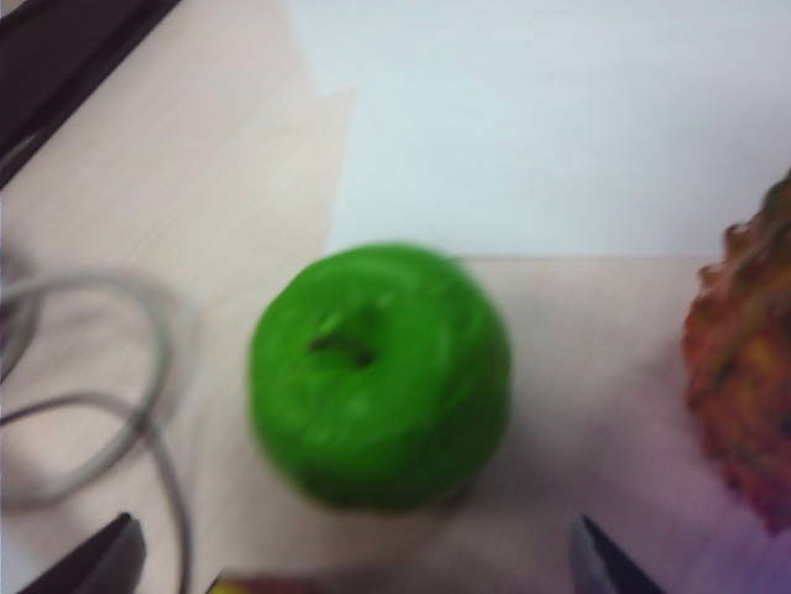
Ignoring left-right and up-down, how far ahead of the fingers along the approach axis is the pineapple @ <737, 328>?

0.050m

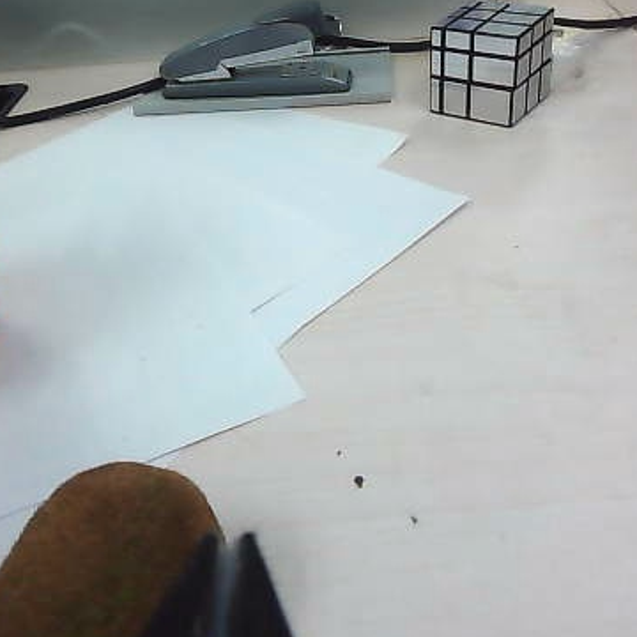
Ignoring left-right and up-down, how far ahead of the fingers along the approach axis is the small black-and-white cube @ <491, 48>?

0.409m

